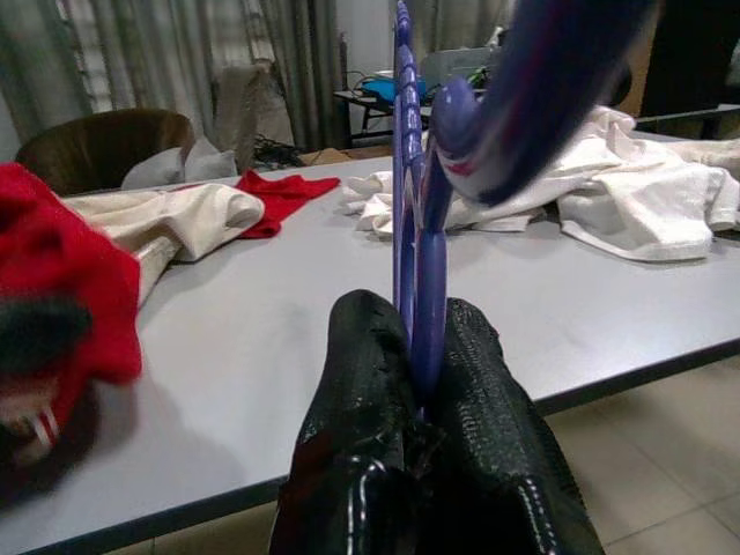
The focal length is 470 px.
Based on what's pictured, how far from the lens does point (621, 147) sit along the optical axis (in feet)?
1.804

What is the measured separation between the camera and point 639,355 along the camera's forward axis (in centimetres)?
30.3

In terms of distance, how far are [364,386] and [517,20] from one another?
0.145 feet

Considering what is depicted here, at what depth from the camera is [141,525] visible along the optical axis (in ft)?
0.704

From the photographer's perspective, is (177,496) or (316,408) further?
(177,496)

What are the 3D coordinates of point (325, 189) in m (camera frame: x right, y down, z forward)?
(-0.066, -0.126, 0.704)

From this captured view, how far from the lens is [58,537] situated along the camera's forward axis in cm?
20.8

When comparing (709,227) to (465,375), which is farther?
(709,227)

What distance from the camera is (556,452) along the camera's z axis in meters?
0.058

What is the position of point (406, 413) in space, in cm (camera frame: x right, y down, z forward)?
(0.5, 1.8, 6.1)

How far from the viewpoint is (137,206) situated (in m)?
0.483

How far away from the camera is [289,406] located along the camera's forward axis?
0.278 meters

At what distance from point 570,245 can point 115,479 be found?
422 mm

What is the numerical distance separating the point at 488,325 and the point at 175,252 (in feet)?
1.456

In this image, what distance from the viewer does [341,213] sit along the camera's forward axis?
1.970ft

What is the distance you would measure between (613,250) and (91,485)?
0.446 m

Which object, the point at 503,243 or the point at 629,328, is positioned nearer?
the point at 629,328
